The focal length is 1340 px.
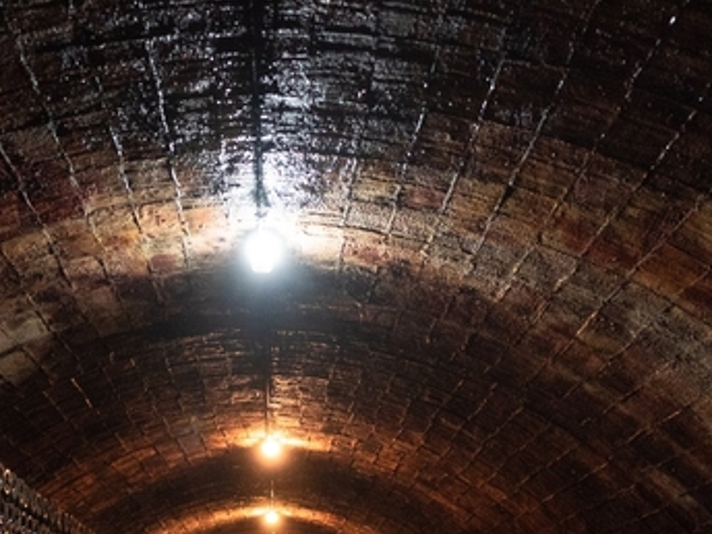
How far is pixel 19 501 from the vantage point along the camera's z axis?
25.1 ft

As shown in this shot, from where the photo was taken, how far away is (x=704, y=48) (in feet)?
17.8

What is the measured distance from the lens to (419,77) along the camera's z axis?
20.2ft

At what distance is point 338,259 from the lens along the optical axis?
880 cm

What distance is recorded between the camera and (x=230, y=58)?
6022 mm

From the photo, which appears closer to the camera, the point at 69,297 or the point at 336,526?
the point at 69,297

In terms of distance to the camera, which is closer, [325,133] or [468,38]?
[468,38]

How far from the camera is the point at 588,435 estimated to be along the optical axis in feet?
34.6

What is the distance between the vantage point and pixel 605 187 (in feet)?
22.6

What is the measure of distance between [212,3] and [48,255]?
3.01 meters

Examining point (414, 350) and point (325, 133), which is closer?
point (325, 133)

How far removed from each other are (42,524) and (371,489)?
8069mm

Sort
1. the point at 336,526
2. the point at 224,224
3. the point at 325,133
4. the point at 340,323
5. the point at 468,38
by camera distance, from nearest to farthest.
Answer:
1. the point at 468,38
2. the point at 325,133
3. the point at 224,224
4. the point at 340,323
5. the point at 336,526

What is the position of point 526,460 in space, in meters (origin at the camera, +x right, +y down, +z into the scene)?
(1.49, 1.70, 11.91)

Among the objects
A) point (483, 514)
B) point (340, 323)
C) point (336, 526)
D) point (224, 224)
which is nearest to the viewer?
point (224, 224)

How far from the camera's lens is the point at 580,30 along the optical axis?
5.53m

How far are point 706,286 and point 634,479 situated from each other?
11.7 ft

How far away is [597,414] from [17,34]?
235 inches

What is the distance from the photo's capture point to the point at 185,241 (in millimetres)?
8336

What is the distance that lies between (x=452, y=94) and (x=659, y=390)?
361 centimetres

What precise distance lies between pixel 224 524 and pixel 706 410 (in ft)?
40.3

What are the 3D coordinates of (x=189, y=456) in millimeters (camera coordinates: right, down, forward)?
(-1836, 2092, 14687)

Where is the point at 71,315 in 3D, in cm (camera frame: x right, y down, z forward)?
(-197, 33, 918)
